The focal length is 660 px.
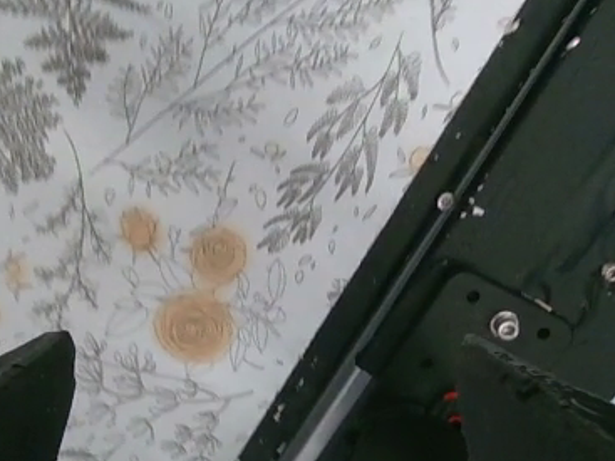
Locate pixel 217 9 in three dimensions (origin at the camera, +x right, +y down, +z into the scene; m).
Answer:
(-0.038, -0.093, 0.278)

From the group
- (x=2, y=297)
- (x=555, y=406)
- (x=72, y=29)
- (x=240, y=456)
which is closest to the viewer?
(x=555, y=406)

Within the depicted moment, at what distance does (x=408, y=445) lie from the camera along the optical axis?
11.78 inches

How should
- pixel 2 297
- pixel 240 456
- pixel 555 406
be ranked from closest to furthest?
pixel 555 406, pixel 2 297, pixel 240 456

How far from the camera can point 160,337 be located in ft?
1.061

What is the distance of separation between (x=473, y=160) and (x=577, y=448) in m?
0.222

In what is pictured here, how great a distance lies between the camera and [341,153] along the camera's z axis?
0.975 ft

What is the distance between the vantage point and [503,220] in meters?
0.306

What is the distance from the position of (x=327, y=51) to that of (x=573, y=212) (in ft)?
0.436

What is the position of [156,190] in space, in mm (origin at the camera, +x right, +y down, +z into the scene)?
(-70, -18, 301)

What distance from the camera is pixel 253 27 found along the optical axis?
0.281m

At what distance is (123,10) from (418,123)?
0.446 ft

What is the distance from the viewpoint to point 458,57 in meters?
0.286

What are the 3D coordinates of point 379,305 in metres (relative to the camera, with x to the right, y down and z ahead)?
(0.035, 0.037, 0.323)

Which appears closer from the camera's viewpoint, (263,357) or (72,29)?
(72,29)

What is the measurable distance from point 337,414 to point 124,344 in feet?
0.380

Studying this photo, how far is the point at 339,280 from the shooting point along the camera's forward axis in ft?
1.036

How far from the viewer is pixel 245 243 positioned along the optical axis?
30.9 centimetres

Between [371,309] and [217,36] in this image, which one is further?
[371,309]

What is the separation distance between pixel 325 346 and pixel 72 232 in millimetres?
136

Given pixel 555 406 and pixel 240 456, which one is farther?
pixel 240 456

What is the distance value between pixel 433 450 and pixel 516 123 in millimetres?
151

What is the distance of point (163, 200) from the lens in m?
0.302
